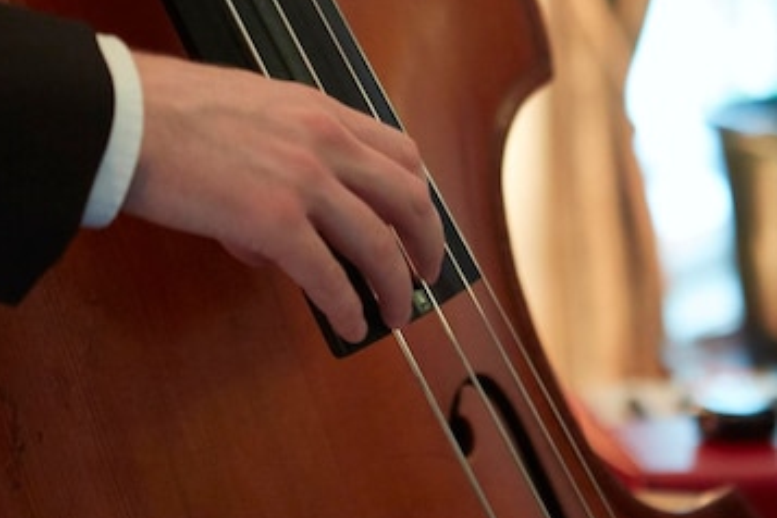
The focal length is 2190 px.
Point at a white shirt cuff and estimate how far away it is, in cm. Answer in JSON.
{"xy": [118, 136], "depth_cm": 97.0}
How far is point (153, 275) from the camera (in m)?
1.15
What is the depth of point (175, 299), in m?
1.15
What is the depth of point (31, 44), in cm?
96.3
